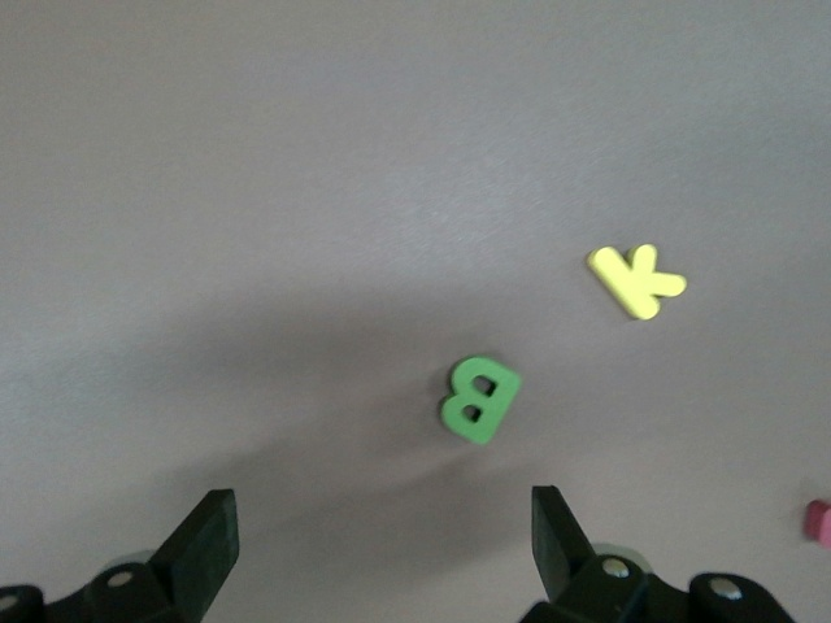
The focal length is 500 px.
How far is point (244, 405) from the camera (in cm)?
19.6
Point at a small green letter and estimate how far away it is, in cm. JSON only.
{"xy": [474, 409], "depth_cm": 19.6}
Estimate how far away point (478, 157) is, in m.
0.191
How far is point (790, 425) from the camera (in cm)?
20.3
